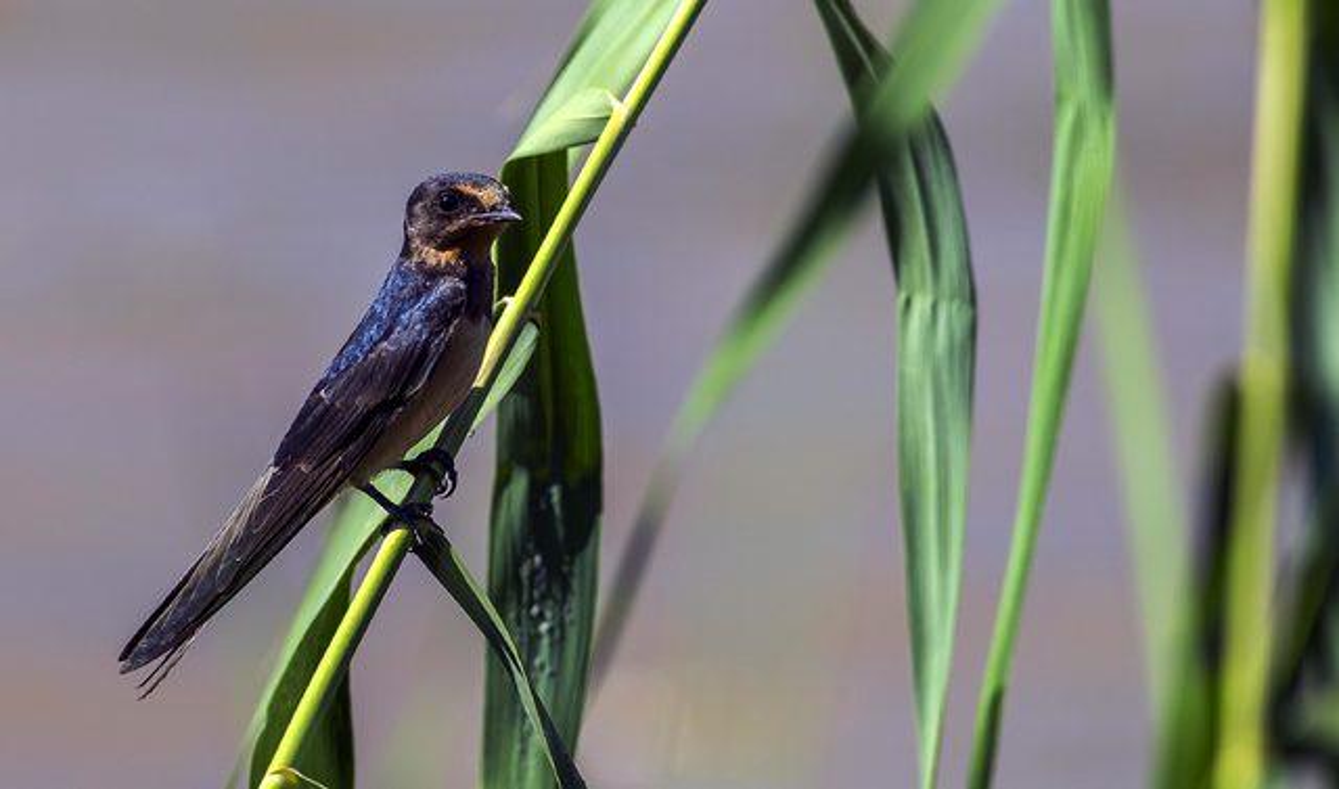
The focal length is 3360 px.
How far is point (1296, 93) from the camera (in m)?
0.563
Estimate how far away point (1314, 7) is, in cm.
56.9
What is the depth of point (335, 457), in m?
0.808
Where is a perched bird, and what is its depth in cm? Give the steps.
Pixel: (358, 404)
Endpoints: (149, 689), (509, 195)
Size in the image = √((509 - 149)² + (689 - 195)²) = 611 px
Real size ≈ 15.5 cm
Depth = focal length × real size / size in the image = 3360 × 15.5 / 611 = 85.2 cm
